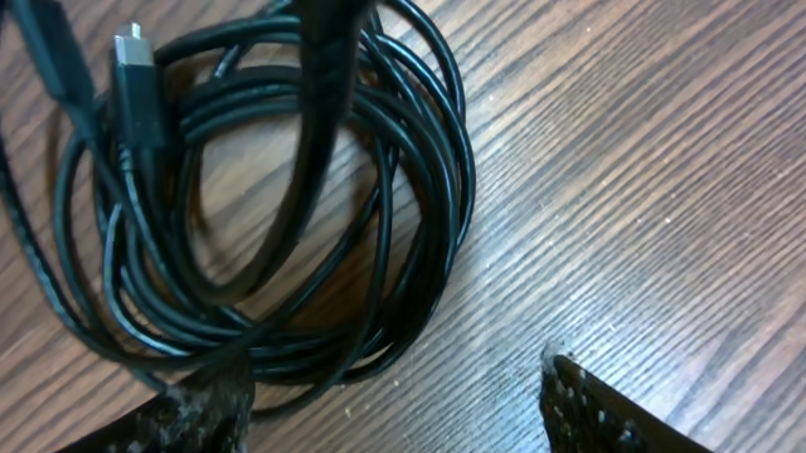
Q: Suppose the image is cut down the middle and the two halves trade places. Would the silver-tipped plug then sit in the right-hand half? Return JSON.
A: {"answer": "yes"}
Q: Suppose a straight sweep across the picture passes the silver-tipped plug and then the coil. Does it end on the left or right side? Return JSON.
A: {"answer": "right"}
